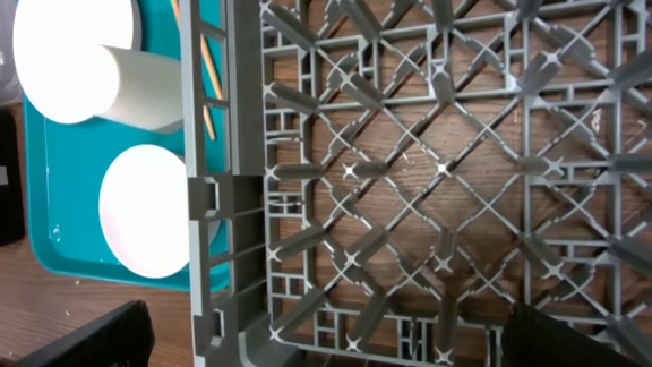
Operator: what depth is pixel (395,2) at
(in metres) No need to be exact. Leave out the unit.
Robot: 0.27
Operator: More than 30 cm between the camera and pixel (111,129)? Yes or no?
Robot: yes
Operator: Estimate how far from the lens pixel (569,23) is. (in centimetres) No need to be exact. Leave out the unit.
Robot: 25
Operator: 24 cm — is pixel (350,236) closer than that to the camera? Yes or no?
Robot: no
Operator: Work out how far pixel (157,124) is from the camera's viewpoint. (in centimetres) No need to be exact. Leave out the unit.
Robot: 34
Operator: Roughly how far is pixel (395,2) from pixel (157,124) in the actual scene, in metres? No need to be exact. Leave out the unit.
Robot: 0.23
